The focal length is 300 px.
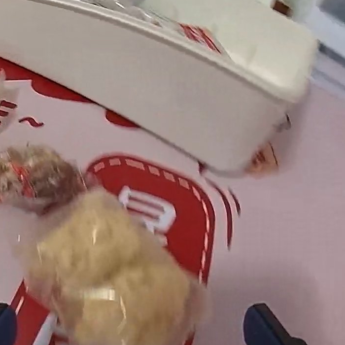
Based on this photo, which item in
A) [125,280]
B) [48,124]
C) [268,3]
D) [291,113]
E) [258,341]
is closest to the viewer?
[258,341]

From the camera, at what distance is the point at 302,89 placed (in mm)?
170

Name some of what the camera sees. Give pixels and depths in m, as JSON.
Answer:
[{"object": "wrapped puffy snack", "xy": [109, 271], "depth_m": 0.123}, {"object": "white tray", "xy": [154, 79], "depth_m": 0.196}]

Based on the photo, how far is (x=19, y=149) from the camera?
0.489ft

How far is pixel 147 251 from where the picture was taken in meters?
0.14

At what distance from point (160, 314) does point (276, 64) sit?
348mm

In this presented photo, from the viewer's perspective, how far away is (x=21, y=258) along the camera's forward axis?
5.65 inches

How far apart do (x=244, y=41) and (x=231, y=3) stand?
5.3 cm

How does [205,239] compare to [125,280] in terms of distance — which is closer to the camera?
[125,280]

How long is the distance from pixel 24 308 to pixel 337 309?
0.672 ft

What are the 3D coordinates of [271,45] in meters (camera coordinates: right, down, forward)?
(0.130, -0.167, 0.352)

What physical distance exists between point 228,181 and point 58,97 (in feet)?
0.51

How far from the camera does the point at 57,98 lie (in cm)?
23.9

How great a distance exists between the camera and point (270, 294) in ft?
0.56

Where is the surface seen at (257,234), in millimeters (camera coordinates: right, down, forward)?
(60, 41, 200)

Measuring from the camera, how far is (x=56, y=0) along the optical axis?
18.5 cm

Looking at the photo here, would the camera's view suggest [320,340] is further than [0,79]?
No

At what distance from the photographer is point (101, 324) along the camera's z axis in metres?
0.11
